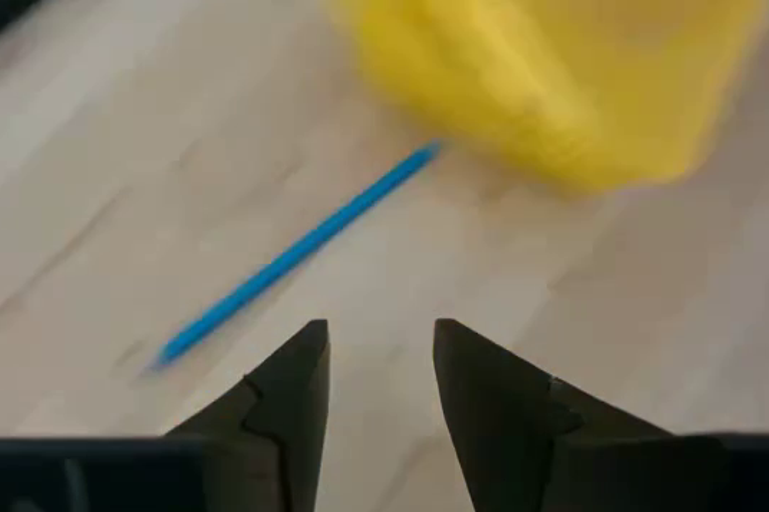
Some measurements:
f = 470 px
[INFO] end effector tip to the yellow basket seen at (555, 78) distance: 135 millimetres.
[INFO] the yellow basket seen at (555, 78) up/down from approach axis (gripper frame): Up: 61 millimetres.
